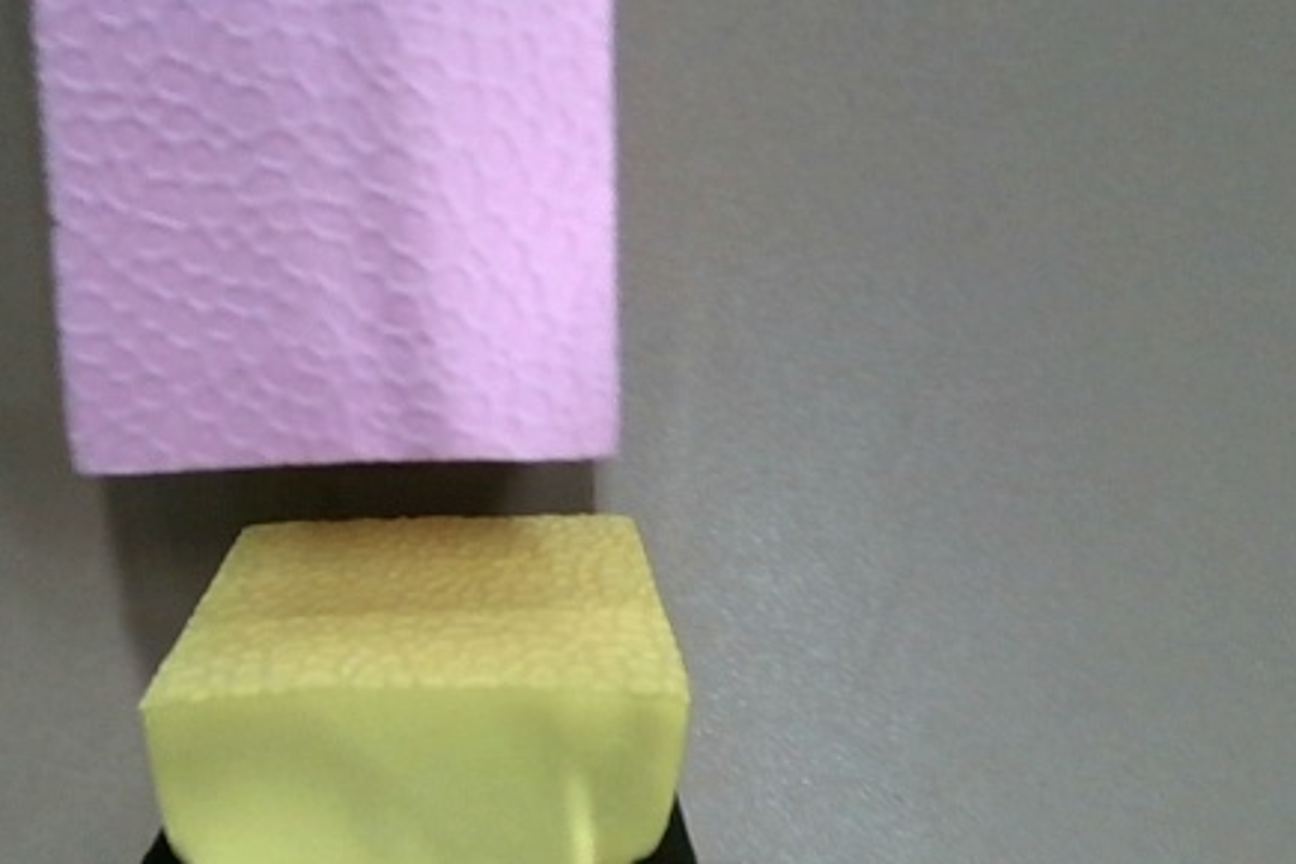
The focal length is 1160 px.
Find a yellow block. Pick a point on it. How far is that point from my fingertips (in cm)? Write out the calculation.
Where the fingertips would meet: pixel (434, 802), depth ≈ 16.4 cm
Yellow block: pixel (415, 722), depth ≈ 11.9 cm
Ahead = object depth - fingertip depth = 11.9 - 16.4 = -4.5 cm
Right of the fingertips ≈ 0.1 cm
Down from the fingertips ≈ -2.5 cm
Straight-line distance = sqrt(ahead^2 + right^2 + down^2) = sqrt((-4.5)^2 + 0.1^2 + (-2.5)^2) = 5.1 cm
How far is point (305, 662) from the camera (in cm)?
12.3
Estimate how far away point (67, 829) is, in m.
0.193
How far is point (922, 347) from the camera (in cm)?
18.9
